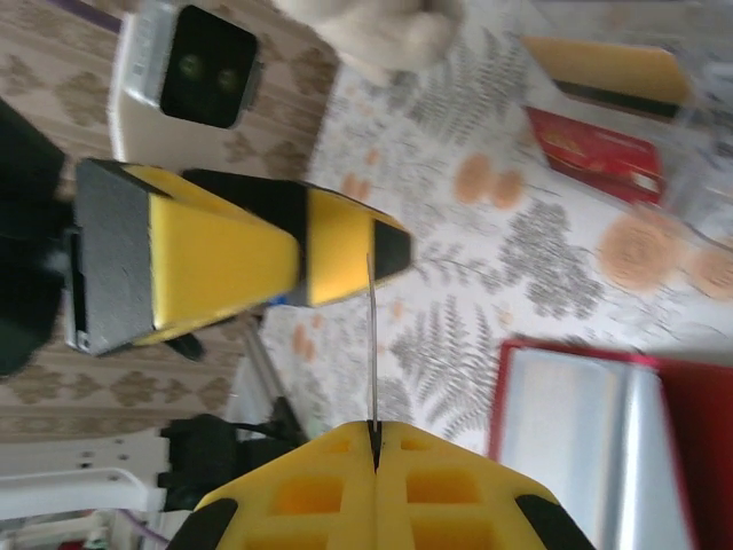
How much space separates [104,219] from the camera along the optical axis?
0.124 m

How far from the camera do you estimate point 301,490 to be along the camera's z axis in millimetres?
70

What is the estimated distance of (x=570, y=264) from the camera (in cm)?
26.0

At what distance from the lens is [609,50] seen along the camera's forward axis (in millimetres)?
181

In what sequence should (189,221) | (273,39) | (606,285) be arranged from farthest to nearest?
(273,39)
(606,285)
(189,221)

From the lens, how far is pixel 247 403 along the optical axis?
27.62 inches

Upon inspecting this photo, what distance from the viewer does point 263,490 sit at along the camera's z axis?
0.212 feet

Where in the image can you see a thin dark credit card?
(372, 345)

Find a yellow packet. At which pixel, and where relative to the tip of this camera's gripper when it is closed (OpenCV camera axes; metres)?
[607, 69], offset (0.103, -0.126, 0.101)

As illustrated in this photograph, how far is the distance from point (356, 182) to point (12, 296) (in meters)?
0.361

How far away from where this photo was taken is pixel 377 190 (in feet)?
1.552

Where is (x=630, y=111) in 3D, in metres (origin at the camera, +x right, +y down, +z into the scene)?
(0.125, -0.078, 0.212)

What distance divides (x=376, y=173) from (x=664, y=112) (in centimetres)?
31.6

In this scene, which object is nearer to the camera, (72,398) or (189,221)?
(189,221)

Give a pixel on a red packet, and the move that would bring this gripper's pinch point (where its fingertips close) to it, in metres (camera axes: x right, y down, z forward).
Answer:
(596, 150), offset (0.111, -0.097, 0.126)

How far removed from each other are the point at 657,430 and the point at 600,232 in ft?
0.346

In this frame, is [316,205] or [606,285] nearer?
[316,205]

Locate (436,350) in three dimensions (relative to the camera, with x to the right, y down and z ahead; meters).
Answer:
(0.052, 0.058, 0.348)

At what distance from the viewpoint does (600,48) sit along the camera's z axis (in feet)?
0.605

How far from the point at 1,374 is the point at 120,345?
0.188 meters
